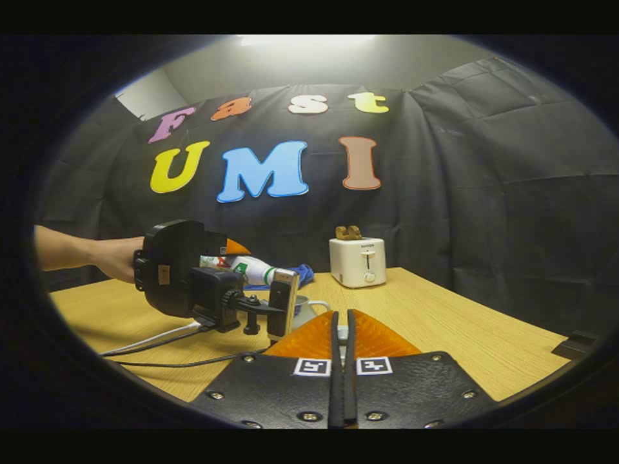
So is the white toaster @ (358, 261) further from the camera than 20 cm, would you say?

yes

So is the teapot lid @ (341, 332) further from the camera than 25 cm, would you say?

no

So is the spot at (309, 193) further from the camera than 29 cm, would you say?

yes

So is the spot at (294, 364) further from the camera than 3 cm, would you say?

yes

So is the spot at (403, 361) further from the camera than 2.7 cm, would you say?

yes

